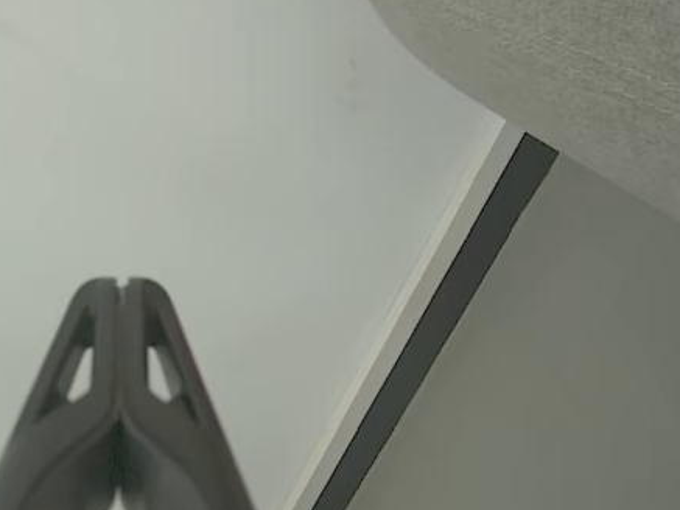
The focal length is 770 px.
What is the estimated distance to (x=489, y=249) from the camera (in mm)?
764

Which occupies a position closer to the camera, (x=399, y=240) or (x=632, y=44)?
(x=632, y=44)

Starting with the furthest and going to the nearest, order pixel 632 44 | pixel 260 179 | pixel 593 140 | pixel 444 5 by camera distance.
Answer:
pixel 260 179 > pixel 444 5 > pixel 593 140 > pixel 632 44

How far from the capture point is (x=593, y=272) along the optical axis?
685 mm

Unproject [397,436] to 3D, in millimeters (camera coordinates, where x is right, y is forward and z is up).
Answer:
(55, 837, -191)

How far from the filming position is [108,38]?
542 mm

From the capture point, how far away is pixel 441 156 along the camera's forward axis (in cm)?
70.1

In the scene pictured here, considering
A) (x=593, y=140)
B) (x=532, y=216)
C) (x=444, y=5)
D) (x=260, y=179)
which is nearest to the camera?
(x=593, y=140)

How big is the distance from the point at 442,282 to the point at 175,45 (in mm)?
342

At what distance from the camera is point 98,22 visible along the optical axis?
0.534 meters

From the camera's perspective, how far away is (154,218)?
2.052 feet

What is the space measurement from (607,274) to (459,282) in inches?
5.43

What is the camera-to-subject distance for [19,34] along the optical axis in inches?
20.29

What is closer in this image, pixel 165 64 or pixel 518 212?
pixel 165 64

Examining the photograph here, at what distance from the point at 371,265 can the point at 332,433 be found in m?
0.197

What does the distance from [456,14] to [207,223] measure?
1.169ft

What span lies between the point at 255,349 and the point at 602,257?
30.2cm

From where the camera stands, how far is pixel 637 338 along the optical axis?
2.089 ft

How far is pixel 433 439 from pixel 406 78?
36.0 cm

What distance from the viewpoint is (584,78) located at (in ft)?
0.901

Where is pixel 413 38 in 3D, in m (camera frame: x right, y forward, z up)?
(0.034, 0.402, 0.110)

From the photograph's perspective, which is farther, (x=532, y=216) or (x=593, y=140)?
(x=532, y=216)

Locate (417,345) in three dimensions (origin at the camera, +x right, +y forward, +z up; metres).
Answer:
(0.070, 0.787, -0.089)
